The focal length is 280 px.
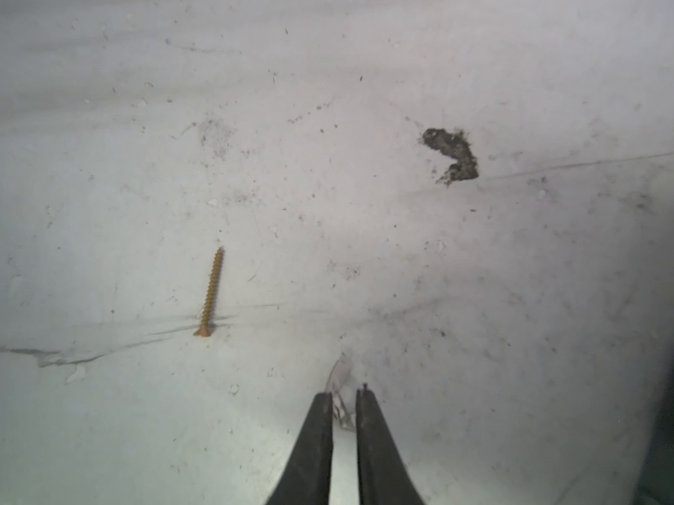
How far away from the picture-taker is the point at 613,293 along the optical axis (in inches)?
4.87

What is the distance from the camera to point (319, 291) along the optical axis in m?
0.134

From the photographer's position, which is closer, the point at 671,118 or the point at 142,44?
the point at 671,118

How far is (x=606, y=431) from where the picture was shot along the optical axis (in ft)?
0.384

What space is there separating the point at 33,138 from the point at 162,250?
0.100 meters

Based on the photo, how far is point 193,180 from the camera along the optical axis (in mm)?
146

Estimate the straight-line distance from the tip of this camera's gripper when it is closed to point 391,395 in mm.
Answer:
39

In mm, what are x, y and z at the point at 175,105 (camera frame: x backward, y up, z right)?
(-153, 74, -87)

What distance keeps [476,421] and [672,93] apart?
175 mm

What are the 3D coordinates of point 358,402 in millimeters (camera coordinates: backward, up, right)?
(-89, -43, 7)

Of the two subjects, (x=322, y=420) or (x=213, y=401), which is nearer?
(x=322, y=420)

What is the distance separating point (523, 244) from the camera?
0.129 meters

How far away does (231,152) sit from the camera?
0.482 ft

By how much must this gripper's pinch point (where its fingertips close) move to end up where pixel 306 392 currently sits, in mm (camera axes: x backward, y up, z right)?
(-32, -10, -14)

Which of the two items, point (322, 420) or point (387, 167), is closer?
point (322, 420)

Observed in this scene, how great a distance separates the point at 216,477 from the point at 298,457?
8.6 cm

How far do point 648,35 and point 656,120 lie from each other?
0.145 feet

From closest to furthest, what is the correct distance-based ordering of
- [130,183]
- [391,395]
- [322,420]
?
[322,420]
[391,395]
[130,183]

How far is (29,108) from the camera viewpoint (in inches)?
6.32

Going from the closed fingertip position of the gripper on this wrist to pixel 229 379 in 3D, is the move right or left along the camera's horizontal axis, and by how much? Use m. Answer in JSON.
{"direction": "left", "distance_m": 0.049}

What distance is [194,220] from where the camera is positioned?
14.3 cm

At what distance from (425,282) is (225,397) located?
10.2cm

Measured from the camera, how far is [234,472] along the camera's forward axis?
126 mm

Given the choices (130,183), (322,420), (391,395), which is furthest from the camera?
(130,183)

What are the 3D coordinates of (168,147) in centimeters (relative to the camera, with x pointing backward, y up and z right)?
(-15.0, 5.2, -8.9)

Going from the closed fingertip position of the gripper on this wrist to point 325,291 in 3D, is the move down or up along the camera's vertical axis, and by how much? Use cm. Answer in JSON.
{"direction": "up", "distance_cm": 3.1}
